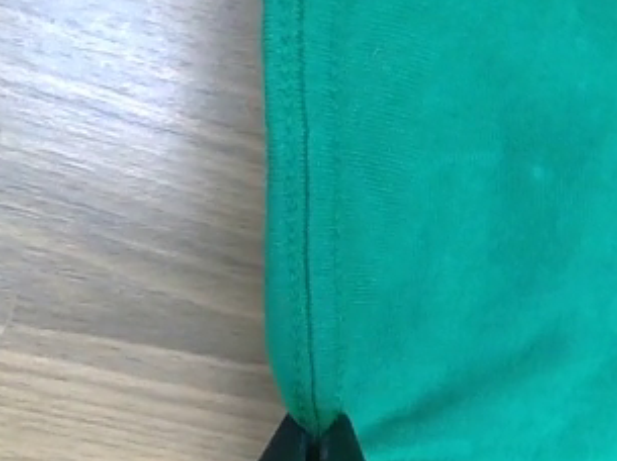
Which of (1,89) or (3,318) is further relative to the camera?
(3,318)

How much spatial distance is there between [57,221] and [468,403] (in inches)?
3.45

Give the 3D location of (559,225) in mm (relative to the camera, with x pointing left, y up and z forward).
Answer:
(-47, 1, 146)

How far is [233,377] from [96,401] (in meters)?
0.030

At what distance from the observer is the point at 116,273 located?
0.152m

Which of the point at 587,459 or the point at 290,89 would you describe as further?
the point at 587,459

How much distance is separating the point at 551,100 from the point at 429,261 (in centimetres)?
3.6

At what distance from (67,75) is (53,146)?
0.51 inches

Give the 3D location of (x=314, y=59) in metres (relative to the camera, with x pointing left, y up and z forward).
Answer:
(-0.001, 0.027, 0.133)

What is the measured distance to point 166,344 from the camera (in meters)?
0.160

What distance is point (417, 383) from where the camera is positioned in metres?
0.158

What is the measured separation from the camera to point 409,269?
0.490 ft

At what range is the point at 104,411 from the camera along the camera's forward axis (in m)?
0.168

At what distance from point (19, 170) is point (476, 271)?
0.277 ft

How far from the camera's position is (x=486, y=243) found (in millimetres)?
147

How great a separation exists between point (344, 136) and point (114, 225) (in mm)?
45

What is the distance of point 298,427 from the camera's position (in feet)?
0.437

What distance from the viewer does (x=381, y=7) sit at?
131 millimetres

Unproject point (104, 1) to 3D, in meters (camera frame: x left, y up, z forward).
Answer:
(0.032, 0.035, 0.131)

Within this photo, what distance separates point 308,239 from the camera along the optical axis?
147mm
